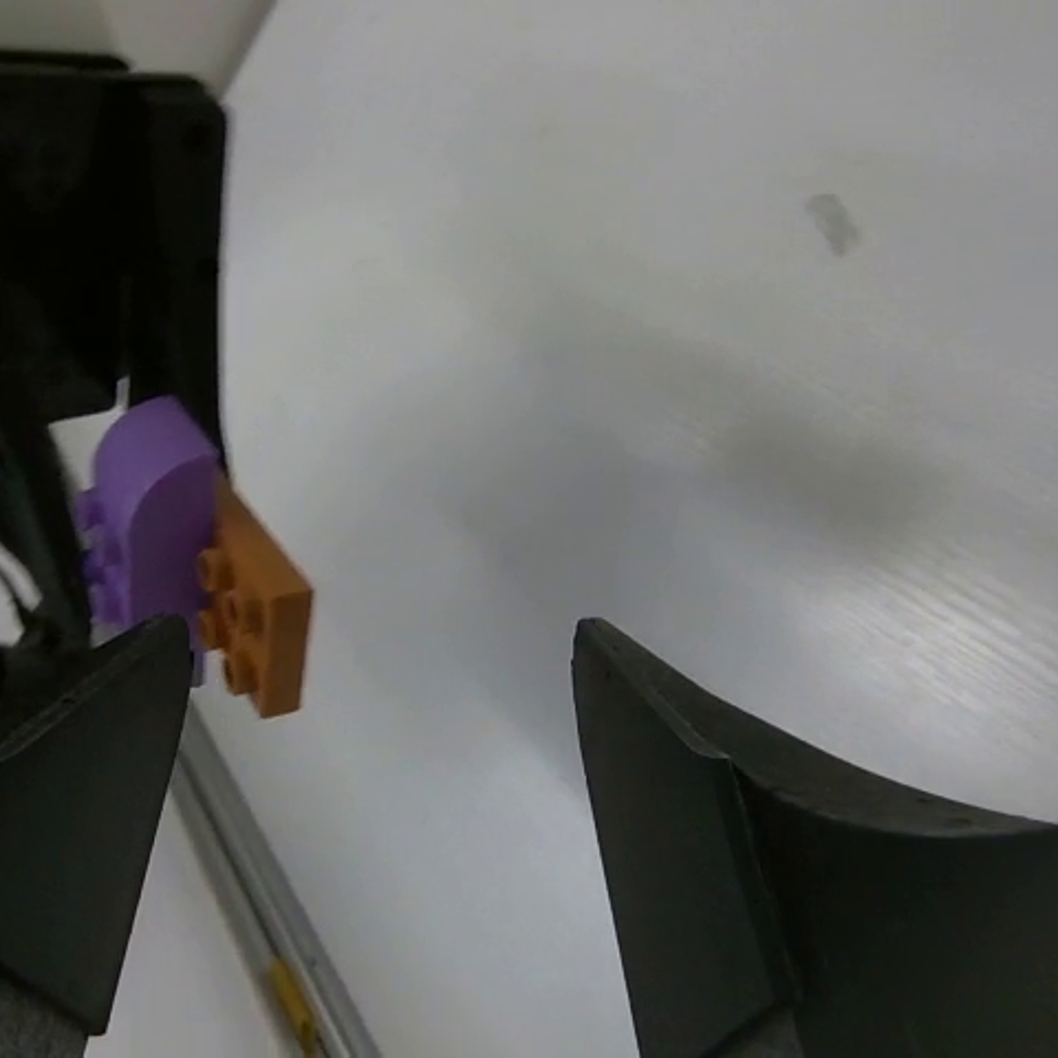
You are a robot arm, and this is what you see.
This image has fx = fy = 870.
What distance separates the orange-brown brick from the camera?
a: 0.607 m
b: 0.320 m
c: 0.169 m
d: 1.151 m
c: 0.169 m
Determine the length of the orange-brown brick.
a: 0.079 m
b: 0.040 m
b: 0.040 m
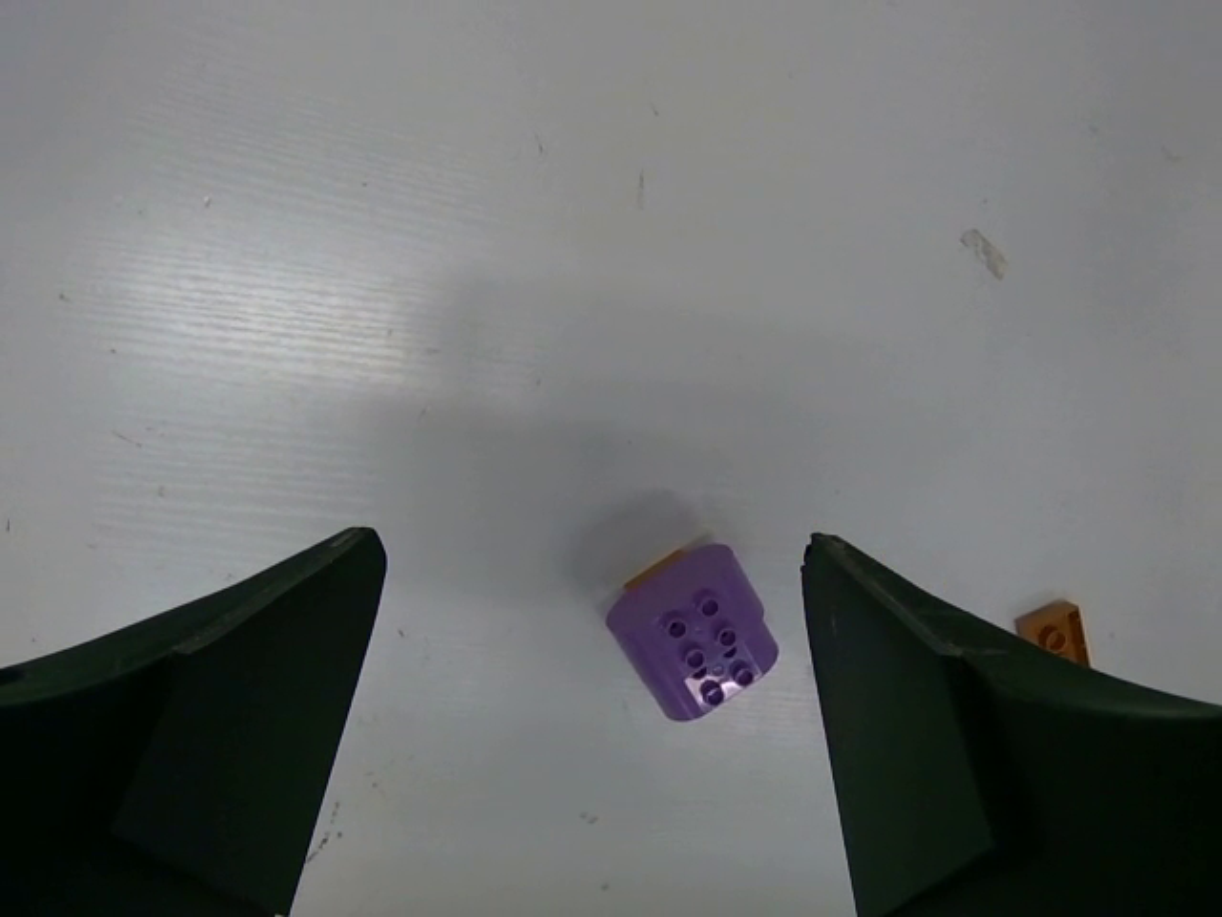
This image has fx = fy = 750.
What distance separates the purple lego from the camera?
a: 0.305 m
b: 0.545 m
a: 0.305 m
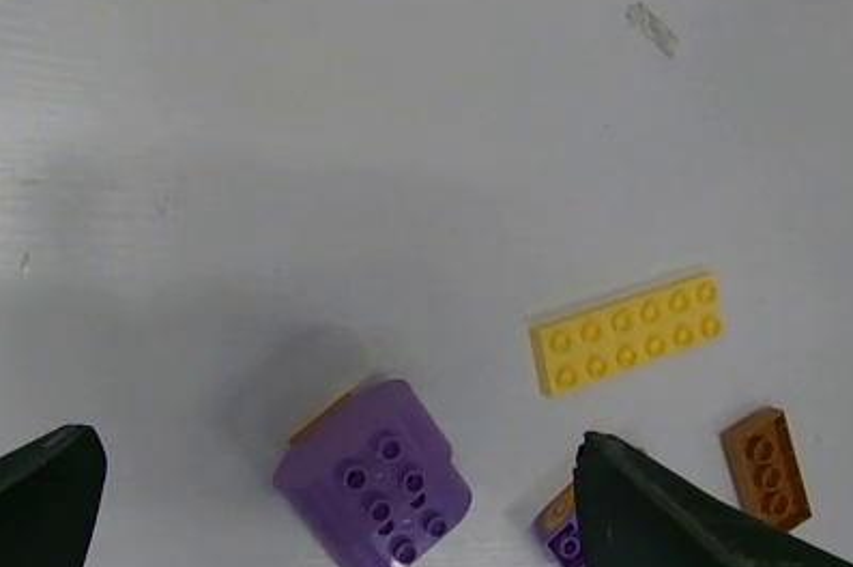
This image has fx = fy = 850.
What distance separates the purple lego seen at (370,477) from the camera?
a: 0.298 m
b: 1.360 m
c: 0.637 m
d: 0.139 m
a: 0.298 m
